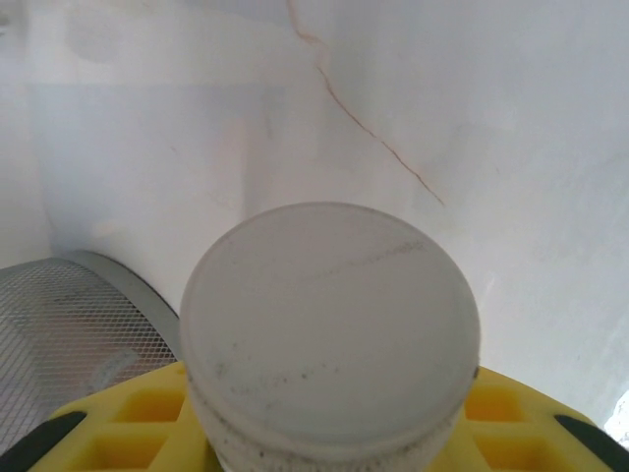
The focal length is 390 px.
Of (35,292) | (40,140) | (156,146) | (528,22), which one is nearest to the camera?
(528,22)

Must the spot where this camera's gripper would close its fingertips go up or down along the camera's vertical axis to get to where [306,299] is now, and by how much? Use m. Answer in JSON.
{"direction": "up", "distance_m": 0.024}

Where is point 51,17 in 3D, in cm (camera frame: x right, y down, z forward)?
(-14.8, -12.4, 21.6)

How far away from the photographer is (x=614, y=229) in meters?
0.12

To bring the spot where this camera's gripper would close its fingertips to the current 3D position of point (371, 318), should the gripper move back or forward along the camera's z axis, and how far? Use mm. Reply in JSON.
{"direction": "back", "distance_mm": 37}

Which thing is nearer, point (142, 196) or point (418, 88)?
point (418, 88)

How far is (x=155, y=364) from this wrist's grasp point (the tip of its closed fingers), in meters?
0.17

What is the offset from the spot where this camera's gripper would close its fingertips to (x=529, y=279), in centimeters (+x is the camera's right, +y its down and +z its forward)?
(7.6, -1.8, 4.4)

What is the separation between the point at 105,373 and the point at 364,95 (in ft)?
0.66

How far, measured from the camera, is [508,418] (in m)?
0.07

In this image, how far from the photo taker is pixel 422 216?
15.0 cm

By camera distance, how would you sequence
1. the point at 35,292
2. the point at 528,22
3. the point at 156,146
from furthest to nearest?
the point at 35,292 → the point at 156,146 → the point at 528,22

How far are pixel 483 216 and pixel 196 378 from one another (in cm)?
11.9

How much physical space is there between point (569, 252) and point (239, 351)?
123 millimetres

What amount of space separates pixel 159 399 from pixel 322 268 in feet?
0.14

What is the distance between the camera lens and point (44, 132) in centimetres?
25.5

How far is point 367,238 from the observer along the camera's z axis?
0.07 metres

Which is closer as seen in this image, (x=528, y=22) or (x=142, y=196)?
(x=528, y=22)

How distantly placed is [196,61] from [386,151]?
100 millimetres

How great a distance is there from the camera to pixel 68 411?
6.6 cm

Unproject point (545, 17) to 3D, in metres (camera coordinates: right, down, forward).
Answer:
(0.069, -0.065, 0.113)

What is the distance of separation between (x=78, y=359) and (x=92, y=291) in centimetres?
4.6

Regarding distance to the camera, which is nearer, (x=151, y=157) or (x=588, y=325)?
(x=588, y=325)

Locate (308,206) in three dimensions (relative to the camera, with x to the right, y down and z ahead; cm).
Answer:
(-0.1, -0.5, 7.1)

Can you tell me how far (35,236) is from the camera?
30.5 cm

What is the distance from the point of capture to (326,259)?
2.49 inches

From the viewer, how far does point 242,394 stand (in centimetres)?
5.0
